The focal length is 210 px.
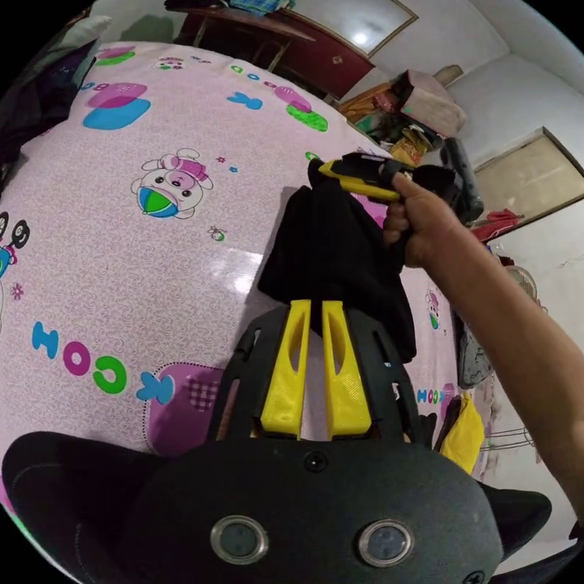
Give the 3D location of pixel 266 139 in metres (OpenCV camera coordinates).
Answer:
(-0.069, -0.365, 0.425)

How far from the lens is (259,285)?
31.6 centimetres

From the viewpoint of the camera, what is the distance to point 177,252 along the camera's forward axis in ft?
0.898

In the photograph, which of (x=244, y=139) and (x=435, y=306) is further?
(x=435, y=306)

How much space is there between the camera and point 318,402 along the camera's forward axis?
1.037 ft

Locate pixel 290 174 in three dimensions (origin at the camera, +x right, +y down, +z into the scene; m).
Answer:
(-0.007, -0.264, 0.429)

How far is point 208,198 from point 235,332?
22.6 centimetres

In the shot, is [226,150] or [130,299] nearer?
[130,299]

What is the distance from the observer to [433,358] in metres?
0.555

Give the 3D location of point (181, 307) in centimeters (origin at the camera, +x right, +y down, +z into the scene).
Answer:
(-15.0, 1.9, 26.0)

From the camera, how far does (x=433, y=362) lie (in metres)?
0.551

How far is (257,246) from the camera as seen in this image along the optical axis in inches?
13.46

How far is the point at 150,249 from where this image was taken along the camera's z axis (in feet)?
0.842

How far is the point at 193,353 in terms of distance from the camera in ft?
0.827

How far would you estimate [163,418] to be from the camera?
207mm

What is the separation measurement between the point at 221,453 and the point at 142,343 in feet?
0.806

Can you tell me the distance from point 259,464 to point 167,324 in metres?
0.253

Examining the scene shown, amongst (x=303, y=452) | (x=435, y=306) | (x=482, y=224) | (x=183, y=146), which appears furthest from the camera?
(x=482, y=224)

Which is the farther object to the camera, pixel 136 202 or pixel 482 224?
pixel 482 224

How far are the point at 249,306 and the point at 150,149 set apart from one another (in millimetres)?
348

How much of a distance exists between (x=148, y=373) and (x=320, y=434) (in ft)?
0.926

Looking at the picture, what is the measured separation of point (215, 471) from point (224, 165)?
43.7cm

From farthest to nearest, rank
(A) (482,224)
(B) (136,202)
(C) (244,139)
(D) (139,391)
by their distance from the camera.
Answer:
(A) (482,224)
(C) (244,139)
(B) (136,202)
(D) (139,391)
